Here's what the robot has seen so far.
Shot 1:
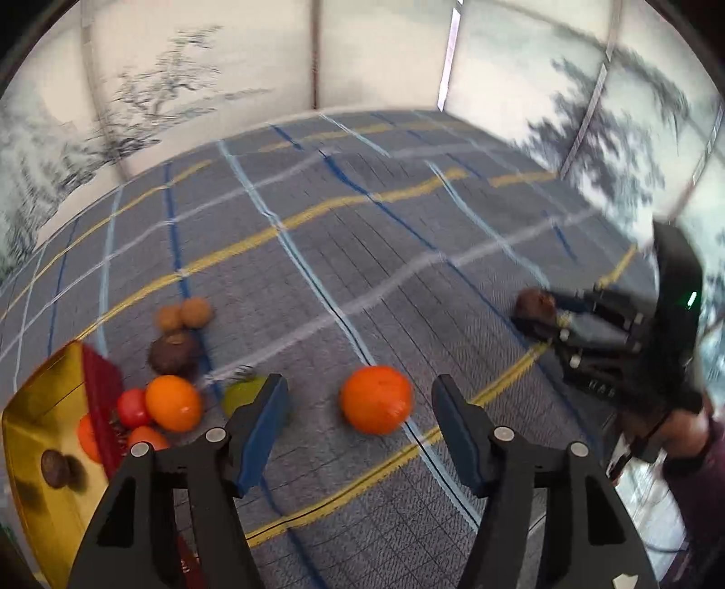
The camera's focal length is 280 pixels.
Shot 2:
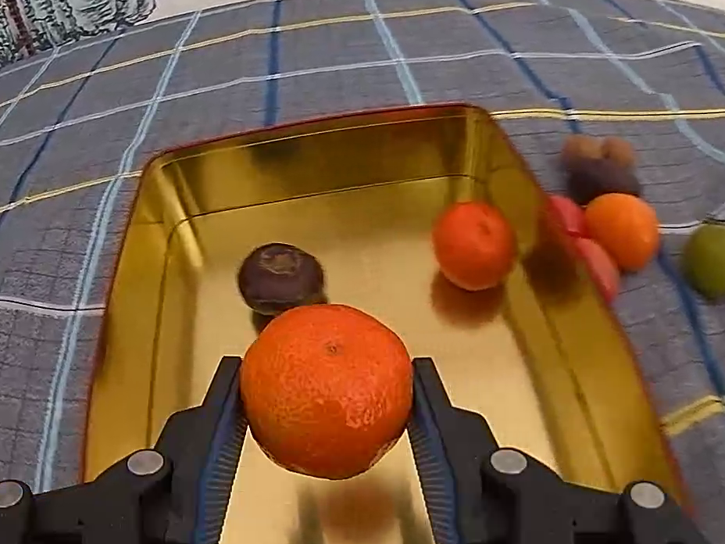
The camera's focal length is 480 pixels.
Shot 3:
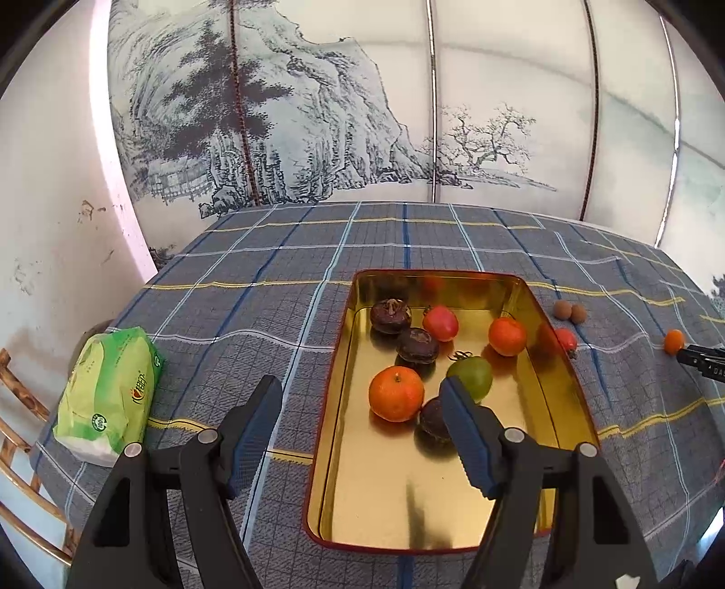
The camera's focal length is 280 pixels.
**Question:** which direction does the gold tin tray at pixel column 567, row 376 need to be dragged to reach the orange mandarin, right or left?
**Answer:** left

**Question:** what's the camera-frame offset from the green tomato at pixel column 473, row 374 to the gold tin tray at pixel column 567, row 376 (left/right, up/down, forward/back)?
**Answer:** 2.9 in right, 0.1 in down, 1.1 in back

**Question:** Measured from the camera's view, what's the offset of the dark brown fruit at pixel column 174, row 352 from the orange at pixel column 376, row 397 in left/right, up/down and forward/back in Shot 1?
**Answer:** 5.3 in left, 0.7 in up, 0.4 in forward

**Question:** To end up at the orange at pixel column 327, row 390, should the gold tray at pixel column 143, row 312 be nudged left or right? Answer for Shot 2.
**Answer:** right

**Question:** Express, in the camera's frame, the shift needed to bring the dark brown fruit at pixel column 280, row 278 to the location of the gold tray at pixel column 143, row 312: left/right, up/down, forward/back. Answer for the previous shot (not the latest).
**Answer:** 2.5 in left, 0.6 in down, 0.0 in forward

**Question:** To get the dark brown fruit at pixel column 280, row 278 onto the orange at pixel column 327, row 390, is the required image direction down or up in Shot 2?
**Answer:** down

